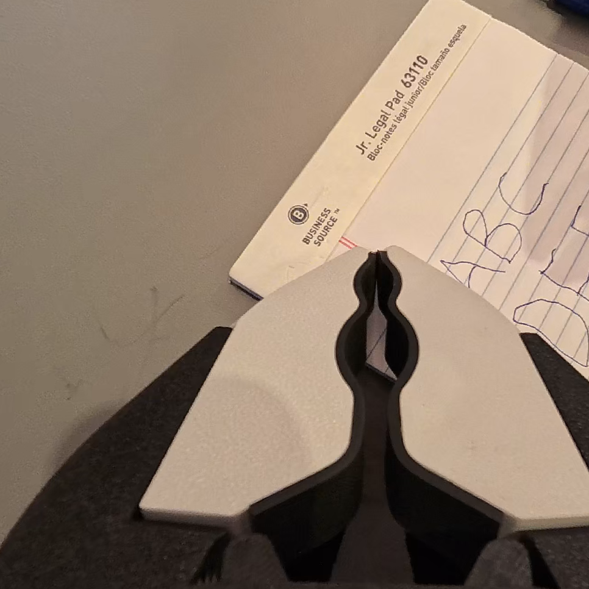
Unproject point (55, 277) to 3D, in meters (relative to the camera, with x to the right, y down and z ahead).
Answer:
(-0.065, -0.005, 0.155)

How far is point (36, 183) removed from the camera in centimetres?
16.3

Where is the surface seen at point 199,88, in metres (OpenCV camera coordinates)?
(-0.028, -0.067, 0.167)

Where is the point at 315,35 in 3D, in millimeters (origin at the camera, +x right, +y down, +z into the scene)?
(9, -90, 169)

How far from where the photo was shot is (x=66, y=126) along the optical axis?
167mm

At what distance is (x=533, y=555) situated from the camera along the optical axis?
0.186ft

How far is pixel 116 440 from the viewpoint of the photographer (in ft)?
0.26

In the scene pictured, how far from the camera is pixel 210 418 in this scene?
0.08m

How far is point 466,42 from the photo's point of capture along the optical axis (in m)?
0.16

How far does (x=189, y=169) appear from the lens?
0.16 m

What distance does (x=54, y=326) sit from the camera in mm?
152

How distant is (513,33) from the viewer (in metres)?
0.16
